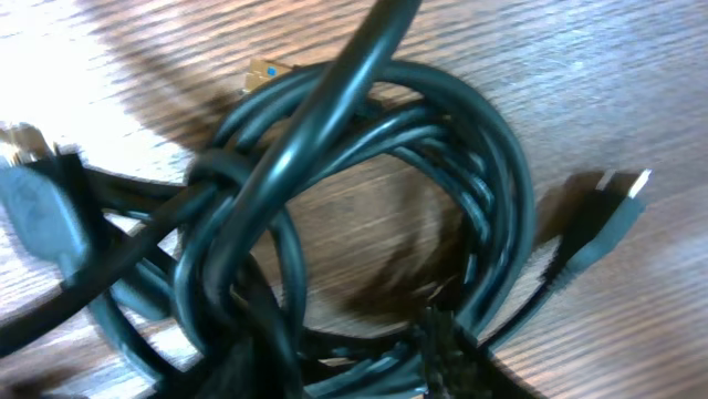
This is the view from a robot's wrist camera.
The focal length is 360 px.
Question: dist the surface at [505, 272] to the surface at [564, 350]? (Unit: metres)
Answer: The straight-line distance between the surface at [505, 272] and the surface at [564, 350] is 0.076 m.

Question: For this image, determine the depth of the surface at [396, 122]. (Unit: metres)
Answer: The surface at [396, 122] lies at roughly 0.103 m from the camera.

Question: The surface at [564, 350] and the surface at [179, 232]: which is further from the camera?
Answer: Of the pair the surface at [564, 350] and the surface at [179, 232], the one farther out is the surface at [564, 350].

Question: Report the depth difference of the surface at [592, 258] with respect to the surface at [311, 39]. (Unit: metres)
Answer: Along the depth axis, the surface at [592, 258] lies beyond the surface at [311, 39] by 0.025 m.

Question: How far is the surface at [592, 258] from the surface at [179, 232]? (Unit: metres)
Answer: The straight-line distance between the surface at [592, 258] and the surface at [179, 232] is 0.141 m.

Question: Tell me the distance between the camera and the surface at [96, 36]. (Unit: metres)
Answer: The distance between the camera and the surface at [96, 36] comes out to 0.099 m.

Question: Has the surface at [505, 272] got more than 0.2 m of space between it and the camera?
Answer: No

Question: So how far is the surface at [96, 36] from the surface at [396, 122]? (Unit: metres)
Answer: Between the surface at [96, 36] and the surface at [396, 122], the distance is 0.087 m.

